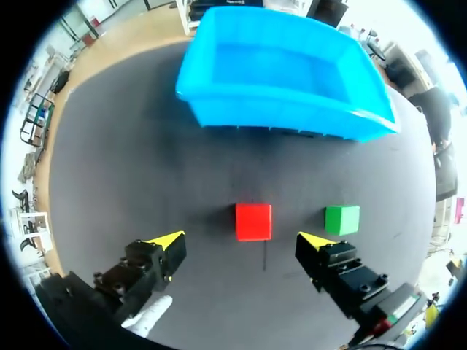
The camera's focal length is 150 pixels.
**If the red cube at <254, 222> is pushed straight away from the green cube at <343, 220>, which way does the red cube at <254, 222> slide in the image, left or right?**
Left

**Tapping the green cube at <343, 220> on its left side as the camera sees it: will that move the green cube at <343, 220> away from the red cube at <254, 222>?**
Yes

